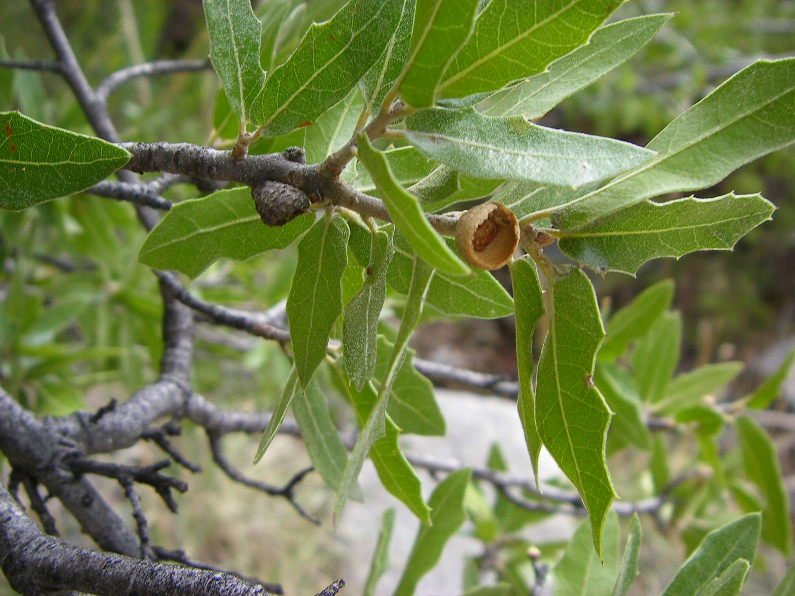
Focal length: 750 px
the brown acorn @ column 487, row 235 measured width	0.5 inches
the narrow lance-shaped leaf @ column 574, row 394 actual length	2.1 inches
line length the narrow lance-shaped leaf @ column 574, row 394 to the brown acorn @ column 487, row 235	1.4 inches
